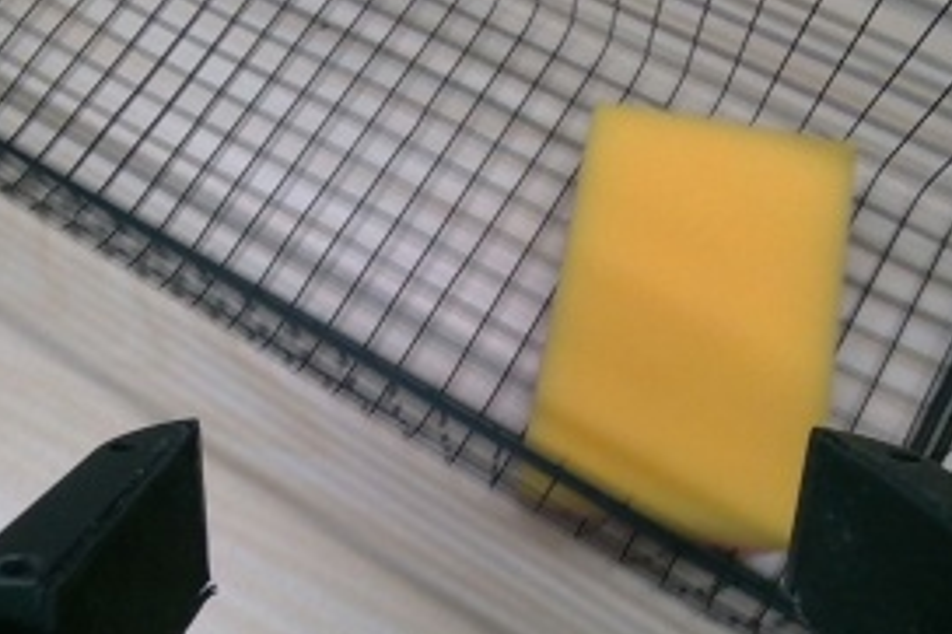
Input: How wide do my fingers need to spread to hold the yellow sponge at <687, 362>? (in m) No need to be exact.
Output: about 0.07 m
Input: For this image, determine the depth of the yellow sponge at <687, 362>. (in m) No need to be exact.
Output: about 0.19 m
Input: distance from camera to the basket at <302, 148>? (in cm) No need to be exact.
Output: about 24 cm
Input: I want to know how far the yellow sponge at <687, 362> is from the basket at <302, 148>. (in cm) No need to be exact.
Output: about 14 cm
